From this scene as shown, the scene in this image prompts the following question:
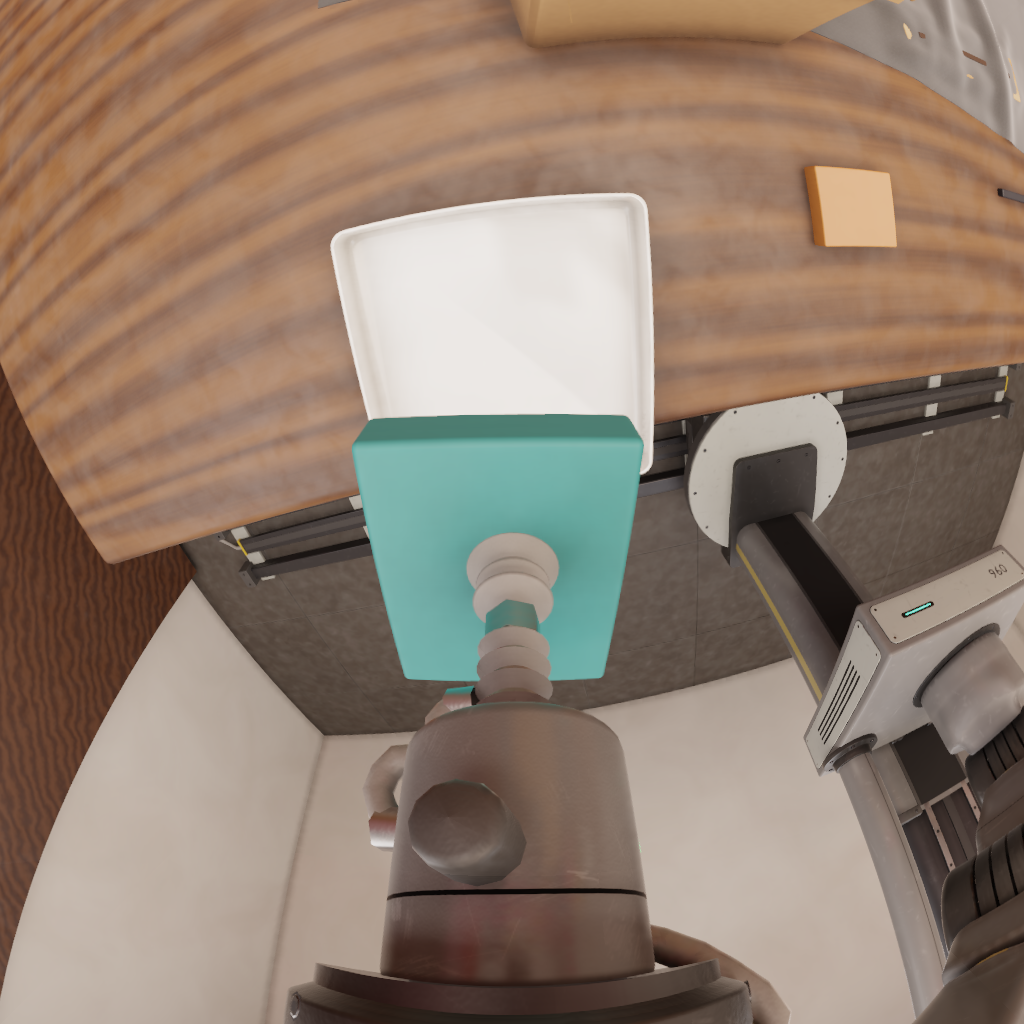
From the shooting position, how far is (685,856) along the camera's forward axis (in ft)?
3.921

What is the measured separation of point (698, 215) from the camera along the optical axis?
286 millimetres

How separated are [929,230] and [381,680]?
1968mm

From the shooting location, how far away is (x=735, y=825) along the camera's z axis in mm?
1227

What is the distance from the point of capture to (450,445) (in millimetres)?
105

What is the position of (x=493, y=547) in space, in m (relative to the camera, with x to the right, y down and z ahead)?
(-0.005, 0.009, 0.118)

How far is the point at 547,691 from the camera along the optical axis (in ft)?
0.294

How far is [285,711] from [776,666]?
217.0 centimetres

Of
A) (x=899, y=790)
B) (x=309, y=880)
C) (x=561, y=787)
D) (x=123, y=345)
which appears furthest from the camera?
(x=309, y=880)

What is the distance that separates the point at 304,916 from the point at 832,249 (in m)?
2.312

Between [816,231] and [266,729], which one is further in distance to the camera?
[266,729]

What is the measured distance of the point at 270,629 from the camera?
156.8 cm

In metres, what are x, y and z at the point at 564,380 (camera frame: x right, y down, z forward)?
(0.042, -0.105, 0.359)

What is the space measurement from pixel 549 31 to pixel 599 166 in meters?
0.112

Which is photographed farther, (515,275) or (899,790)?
(899,790)

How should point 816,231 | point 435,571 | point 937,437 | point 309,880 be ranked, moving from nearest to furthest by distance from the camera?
1. point 435,571
2. point 816,231
3. point 937,437
4. point 309,880

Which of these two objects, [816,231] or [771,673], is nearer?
[816,231]

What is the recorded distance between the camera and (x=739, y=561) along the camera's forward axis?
41.63 inches

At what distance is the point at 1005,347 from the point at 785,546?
65.6 cm

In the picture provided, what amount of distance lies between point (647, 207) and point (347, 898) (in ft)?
6.941

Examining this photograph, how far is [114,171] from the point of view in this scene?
0.745ft

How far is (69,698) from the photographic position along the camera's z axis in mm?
744

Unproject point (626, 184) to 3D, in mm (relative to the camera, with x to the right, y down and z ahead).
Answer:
(85, -242, 276)
